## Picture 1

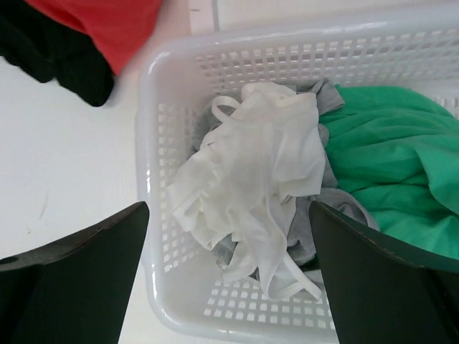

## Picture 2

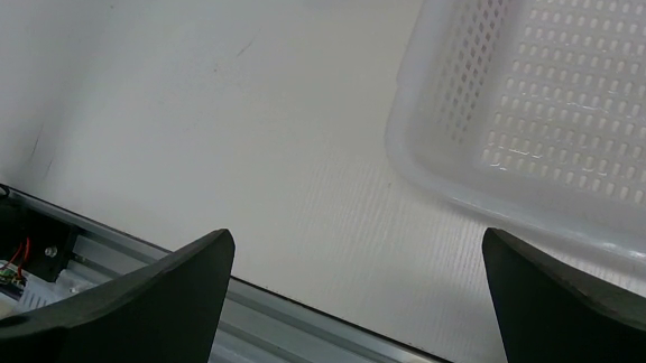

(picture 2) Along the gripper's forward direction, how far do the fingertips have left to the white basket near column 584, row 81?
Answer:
20 cm in the pointing direction.
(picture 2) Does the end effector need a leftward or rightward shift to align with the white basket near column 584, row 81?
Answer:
Right!
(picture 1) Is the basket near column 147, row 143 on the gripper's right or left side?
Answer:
The answer is left.
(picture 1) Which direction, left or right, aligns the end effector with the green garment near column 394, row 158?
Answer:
The answer is right.
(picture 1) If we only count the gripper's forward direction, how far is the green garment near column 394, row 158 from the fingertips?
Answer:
About 6 cm along the axis.
